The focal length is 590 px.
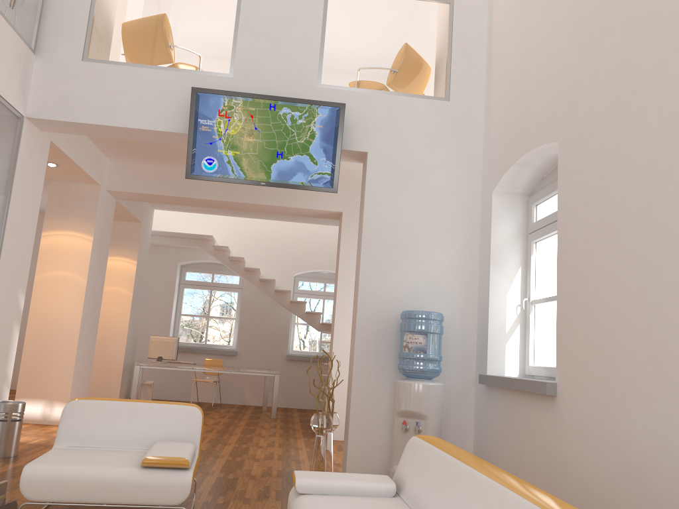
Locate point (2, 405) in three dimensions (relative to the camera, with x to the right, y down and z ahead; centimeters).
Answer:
(-291, 131, 507)

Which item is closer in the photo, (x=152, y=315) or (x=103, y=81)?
(x=103, y=81)

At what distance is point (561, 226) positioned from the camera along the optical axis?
388 cm

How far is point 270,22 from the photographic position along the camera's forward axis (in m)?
5.72

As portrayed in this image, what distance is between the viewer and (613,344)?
10.3 ft

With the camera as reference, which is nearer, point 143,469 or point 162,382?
point 143,469

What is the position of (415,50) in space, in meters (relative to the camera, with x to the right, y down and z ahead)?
(0.75, -2.02, 5.83)

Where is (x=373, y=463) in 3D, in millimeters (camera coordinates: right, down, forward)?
(298, 1826, 5134)

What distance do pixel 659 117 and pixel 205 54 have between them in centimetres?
414

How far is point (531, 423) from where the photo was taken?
4.07 m

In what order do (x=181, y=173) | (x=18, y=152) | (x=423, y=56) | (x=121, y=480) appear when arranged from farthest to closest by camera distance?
(x=181, y=173) → (x=423, y=56) → (x=18, y=152) → (x=121, y=480)

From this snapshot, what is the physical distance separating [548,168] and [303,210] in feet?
12.8

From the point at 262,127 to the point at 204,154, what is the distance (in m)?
0.58

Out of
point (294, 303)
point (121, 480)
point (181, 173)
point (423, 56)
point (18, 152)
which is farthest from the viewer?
point (294, 303)

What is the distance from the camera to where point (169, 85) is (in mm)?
5519

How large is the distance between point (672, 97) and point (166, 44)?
14.6ft

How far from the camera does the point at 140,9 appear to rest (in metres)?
5.64

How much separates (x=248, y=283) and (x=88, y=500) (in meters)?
8.47

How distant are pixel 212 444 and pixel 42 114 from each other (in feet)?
12.4

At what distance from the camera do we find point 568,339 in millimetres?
3643

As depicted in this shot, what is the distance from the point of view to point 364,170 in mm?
5749

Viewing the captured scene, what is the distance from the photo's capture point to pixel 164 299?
451 inches

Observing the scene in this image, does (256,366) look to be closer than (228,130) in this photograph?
No
